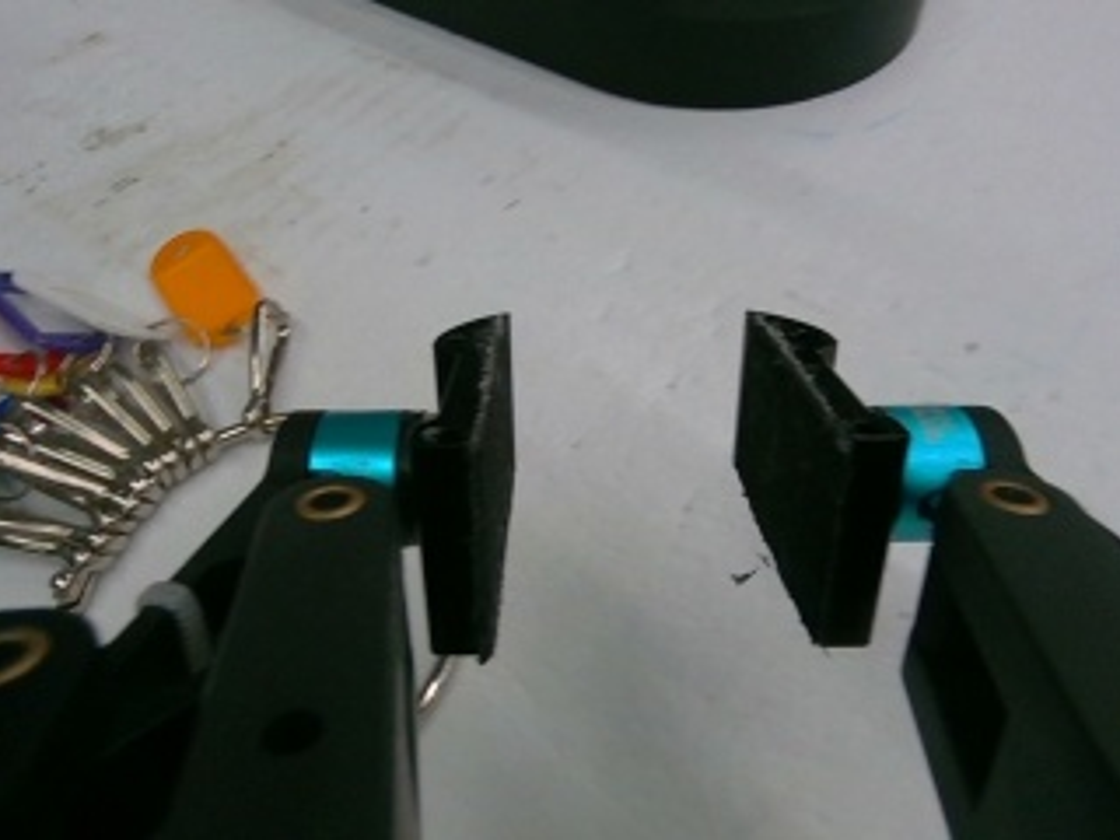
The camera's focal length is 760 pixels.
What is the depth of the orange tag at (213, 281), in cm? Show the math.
True size ≈ 2.1 cm
Opposite edges: (172, 312), (237, 264)
Size in pixels = √((237 − 172)² + (312 − 264)²) = 81 px
Distance = focal length × true size / size in pixels = 760 × 2.1 / 81 = 19.7 cm
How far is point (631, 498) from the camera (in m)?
0.164
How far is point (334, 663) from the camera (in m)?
0.057
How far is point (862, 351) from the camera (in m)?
0.184
